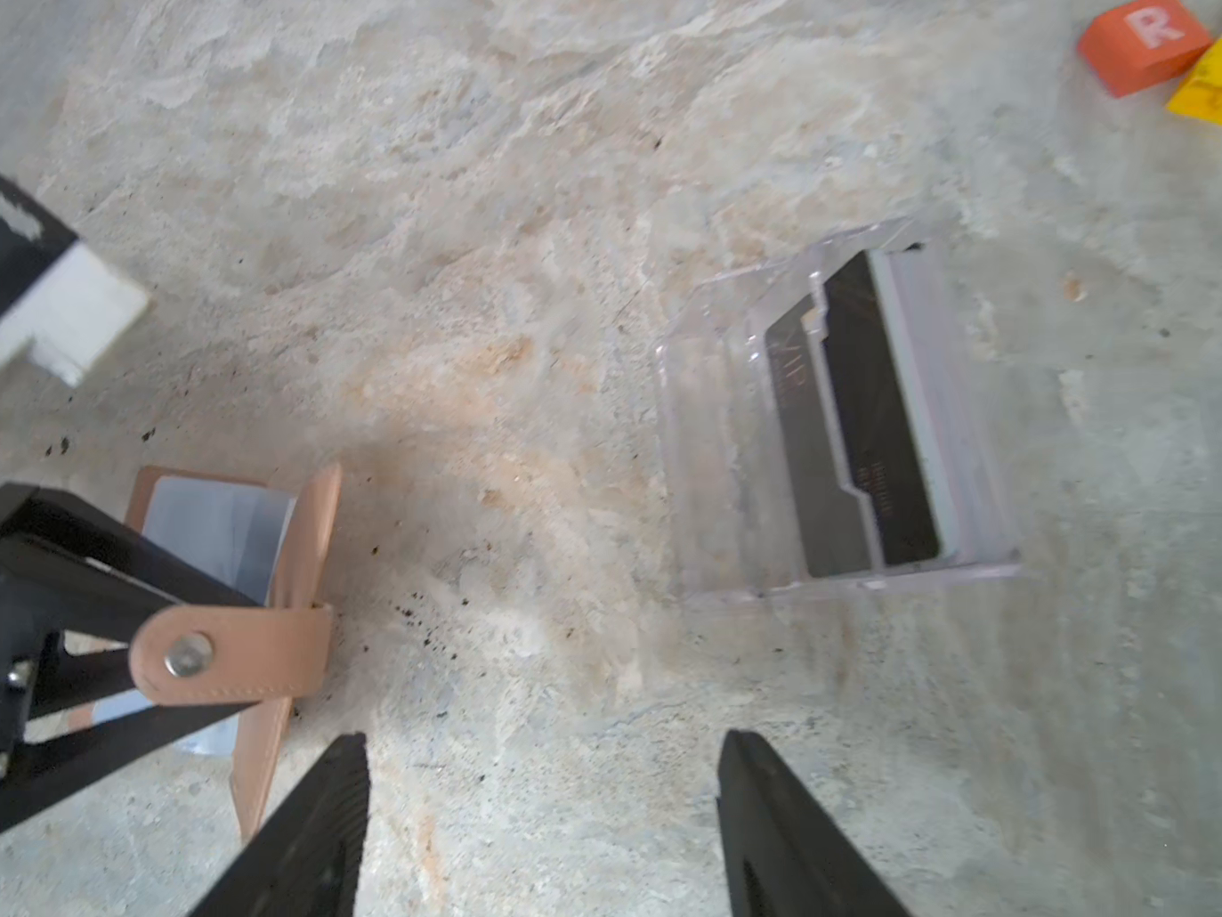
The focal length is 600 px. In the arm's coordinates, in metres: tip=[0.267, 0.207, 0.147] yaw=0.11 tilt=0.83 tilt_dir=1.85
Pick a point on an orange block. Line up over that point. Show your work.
Orange block: pixel (1144, 39)
Going straight down, the gripper lands at: (619, 700)
Gap right in the picture ≈ 0.225 m
Gap up in the picture ≈ 0.237 m
Picture right, in the arm's axes = (cos(yaw), sin(yaw)) = (cos(0.11), sin(0.11)) = (0.994, 0.110)
Picture up, in the arm's axes = (-sin(yaw), cos(yaw)) = (-0.110, 0.994)
Move = gap right × picture right + gap up × picture up = 0.225 × (0.994, 0.110) + 0.237 × (-0.110, 0.994) = (0.198, 0.260) m
Target = tip + move = (0.267, 0.207) + (0.198, 0.260) = (0.465, 0.467) m
Distance to move = √(0.198² + 0.260²) = 0.327 m
Already lined up (within 0.02 m)? 0.327 ≥ 0.02, so no
